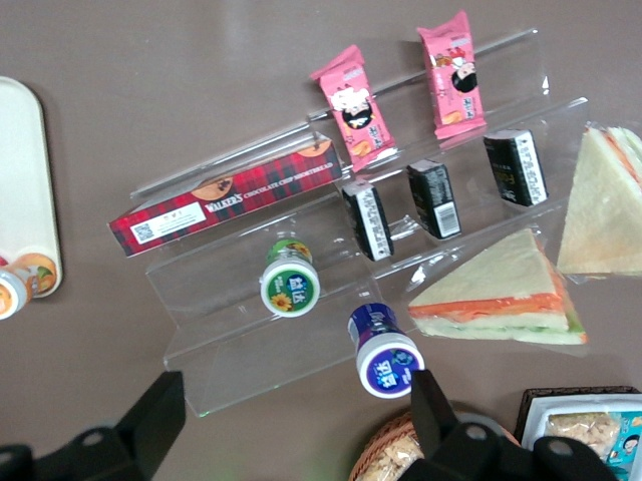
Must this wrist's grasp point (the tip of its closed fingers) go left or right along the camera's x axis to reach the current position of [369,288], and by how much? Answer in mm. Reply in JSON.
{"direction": "right", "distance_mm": 54}

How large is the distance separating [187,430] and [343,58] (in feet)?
1.862

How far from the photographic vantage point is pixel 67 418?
0.563 meters

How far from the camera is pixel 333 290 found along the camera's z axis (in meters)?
0.395

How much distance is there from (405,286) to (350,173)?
16.2 centimetres

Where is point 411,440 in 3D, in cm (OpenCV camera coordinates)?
(12.7, 29.5, 56.6)

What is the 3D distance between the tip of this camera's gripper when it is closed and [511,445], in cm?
8.1

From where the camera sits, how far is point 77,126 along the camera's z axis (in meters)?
0.454

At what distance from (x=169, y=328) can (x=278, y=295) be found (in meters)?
0.262

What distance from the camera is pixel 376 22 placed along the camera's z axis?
17.82 inches

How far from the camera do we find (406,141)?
49.4 centimetres

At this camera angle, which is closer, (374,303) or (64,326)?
(374,303)

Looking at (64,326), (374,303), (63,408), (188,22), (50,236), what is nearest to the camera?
(374,303)

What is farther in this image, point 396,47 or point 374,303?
point 396,47

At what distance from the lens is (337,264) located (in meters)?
0.459

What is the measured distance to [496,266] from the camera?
354 mm

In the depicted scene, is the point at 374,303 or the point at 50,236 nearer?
the point at 374,303

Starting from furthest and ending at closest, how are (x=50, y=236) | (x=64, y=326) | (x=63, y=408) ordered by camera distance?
1. (x=63, y=408)
2. (x=64, y=326)
3. (x=50, y=236)

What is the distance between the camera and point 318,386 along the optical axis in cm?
58.7

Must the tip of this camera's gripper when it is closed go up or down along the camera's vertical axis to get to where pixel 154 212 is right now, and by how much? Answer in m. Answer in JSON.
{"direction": "up", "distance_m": 0.081}

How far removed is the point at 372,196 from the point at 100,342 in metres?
0.435

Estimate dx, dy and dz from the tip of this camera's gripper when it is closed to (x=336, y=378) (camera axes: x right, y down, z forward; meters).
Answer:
(0.027, 0.155, 0.430)

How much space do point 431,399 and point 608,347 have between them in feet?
2.196

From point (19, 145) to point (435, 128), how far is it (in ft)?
1.654

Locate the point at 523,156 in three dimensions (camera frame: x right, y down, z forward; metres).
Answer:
(0.190, -0.081, 0.369)

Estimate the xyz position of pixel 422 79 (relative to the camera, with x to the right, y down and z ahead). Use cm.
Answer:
(12.0, -19.9, 47.4)

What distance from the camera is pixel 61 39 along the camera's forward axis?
42.8 centimetres
